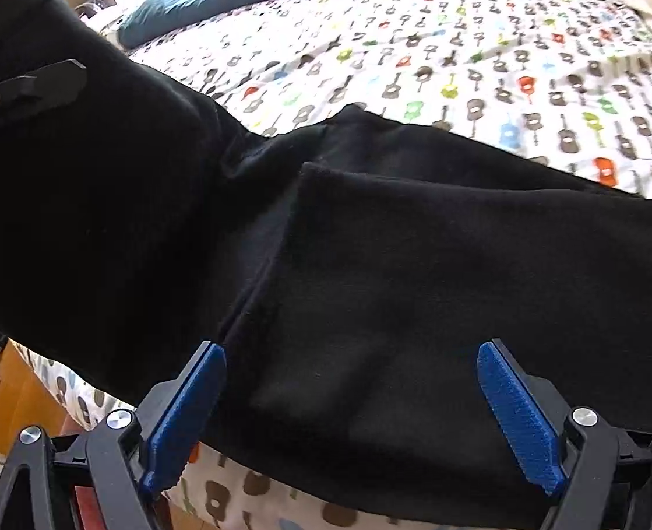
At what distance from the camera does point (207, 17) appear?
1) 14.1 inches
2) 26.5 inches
2) 26.5 inches
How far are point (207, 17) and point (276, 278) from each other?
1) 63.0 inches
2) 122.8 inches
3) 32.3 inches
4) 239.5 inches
3) 32.3 inches
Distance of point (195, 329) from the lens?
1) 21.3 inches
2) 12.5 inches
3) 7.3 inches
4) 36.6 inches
3) 7.3 inches
